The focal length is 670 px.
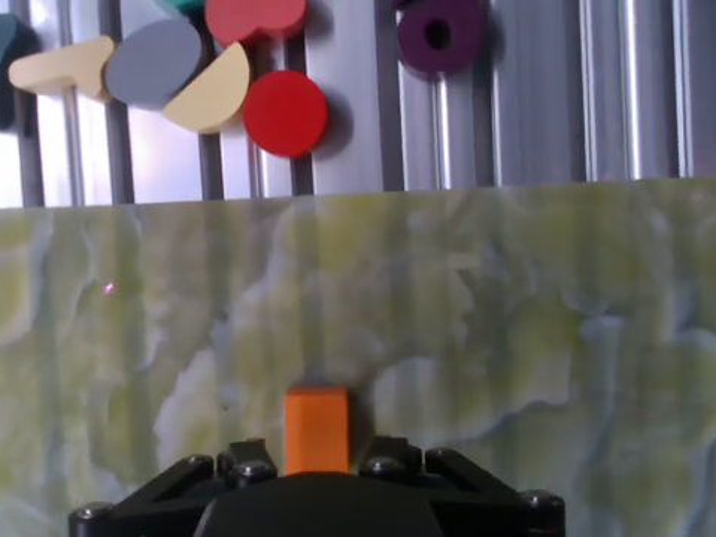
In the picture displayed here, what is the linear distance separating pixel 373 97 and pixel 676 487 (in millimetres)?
213

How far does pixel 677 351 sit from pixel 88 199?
265 mm

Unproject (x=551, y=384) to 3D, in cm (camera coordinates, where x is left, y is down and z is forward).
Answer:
(-8.4, 5.0, 29.8)

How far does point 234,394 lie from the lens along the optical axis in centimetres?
29.9

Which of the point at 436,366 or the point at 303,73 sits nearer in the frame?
the point at 303,73

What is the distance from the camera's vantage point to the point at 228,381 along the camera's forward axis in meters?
0.298

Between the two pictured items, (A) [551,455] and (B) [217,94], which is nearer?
(B) [217,94]

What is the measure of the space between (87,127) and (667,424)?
0.284m

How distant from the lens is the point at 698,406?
29.8 centimetres

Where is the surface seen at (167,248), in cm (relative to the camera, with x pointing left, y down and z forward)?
(8.4, -0.9, 29.6)

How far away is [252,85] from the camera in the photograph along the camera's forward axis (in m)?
0.277

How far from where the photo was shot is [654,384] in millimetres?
298

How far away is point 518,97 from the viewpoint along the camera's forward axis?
29.3 centimetres

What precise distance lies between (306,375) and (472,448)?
0.079 m

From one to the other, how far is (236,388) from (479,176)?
0.142 metres

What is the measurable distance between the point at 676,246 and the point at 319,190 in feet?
0.507

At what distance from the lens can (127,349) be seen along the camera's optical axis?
0.977 ft

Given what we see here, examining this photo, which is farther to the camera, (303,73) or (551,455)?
(551,455)

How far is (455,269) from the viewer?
11.65 inches

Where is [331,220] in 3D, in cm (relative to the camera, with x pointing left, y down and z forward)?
(1.1, -2.1, 29.5)

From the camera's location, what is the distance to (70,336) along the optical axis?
0.977 feet
